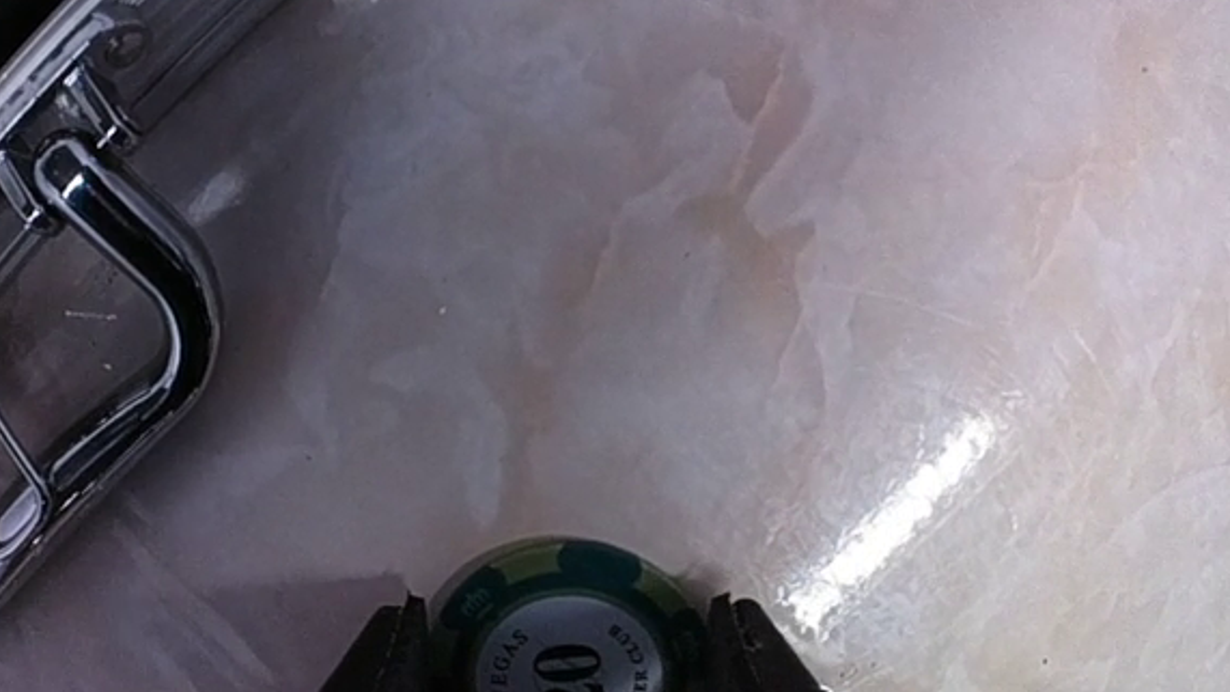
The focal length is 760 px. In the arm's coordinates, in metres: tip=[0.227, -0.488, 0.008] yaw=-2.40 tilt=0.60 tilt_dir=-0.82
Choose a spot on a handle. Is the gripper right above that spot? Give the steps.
Handle: pixel (87, 190)
Where the gripper would land: (565, 639)
Offset right in the image ≈ -0.056 m
Offset up in the image ≈ 0.057 m
Image right, in the arm's axes = (cos(yaw), sin(yaw)) = (cos(-2.40), sin(-2.40)) = (-0.737, -0.675)
Image up, in the arm's axes = (-sin(yaw), cos(yaw)) = (0.675, -0.737)
Move = offset right × image right + offset up × image up = -0.056 × (-0.737, -0.675) + 0.057 × (0.675, -0.737) = (0.080, -0.004) m
Target = tip + move = (0.227, -0.488) + (0.080, -0.004) = (0.307, -0.492) m
Distance to move = √(0.080² + (-0.004)²) = 0.080 m
Lined up (within 0.02 m)? 0.080 ≥ 0.02, so no
